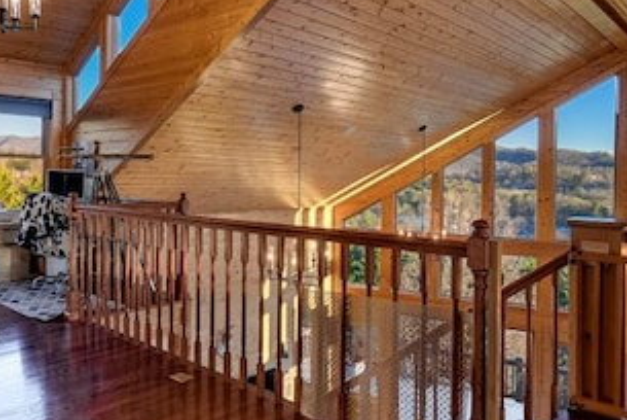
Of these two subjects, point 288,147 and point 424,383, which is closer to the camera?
point 424,383

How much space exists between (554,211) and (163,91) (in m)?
5.16

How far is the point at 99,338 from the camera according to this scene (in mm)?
3965

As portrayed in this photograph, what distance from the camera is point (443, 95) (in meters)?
6.65

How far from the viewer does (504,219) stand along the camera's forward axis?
26.3ft

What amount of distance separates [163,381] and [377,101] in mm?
4072

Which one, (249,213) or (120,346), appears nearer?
(120,346)

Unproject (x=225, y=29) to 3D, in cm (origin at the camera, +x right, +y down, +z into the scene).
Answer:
(-73, -147, 454)

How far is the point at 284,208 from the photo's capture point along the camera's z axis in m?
8.78

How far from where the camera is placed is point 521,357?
856 centimetres

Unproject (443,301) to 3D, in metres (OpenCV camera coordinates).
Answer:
(1.70, 1.20, 7.94)

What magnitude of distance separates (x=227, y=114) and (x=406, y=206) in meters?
4.05

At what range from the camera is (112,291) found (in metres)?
4.14

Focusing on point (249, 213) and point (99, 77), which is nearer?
point (99, 77)

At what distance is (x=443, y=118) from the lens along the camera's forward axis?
7322 mm

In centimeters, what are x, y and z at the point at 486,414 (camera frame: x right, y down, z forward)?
(66, 79, 234)

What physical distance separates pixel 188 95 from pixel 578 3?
358 cm

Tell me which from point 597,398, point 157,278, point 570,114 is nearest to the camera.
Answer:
point 597,398

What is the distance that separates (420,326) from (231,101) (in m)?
3.44

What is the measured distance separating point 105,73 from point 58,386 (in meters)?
3.80

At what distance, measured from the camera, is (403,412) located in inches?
105

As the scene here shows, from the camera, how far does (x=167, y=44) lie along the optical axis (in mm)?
5146

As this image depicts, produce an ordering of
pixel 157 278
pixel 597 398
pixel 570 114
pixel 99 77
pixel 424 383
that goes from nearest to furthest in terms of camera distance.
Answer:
pixel 424 383, pixel 597 398, pixel 157 278, pixel 99 77, pixel 570 114
